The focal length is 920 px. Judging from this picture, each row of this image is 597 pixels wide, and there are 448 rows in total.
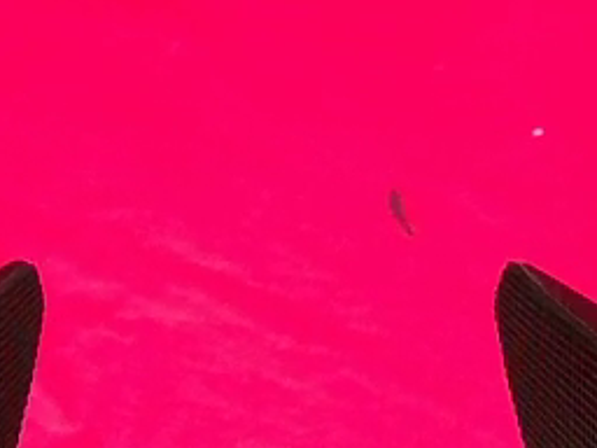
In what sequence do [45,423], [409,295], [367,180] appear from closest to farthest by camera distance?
[367,180]
[409,295]
[45,423]

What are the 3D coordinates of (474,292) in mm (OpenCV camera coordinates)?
(59, 23, 308)

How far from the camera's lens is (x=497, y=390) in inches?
12.90

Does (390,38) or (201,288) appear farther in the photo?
(201,288)

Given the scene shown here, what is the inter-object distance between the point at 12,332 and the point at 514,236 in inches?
7.79

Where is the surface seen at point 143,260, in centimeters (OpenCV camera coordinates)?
(-5.1, 1.2, 29.9)

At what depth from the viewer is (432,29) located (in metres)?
0.263

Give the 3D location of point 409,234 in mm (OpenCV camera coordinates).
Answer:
(36, 3, 296)

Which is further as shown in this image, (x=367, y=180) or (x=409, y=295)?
(x=409, y=295)

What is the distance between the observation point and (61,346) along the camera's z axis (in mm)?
316

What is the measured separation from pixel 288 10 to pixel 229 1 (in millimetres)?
17

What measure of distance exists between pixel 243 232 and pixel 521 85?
98mm

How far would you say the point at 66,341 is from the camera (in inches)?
12.38

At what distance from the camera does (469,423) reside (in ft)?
1.100

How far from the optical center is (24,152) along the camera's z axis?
11.01 inches

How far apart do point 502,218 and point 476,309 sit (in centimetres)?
3.5

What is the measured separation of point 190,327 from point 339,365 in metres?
0.053

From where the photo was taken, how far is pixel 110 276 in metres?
0.302

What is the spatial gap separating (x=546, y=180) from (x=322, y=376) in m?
0.103

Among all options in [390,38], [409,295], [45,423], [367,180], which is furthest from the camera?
[45,423]

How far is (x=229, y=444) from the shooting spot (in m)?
0.338

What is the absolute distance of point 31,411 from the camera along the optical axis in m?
0.330
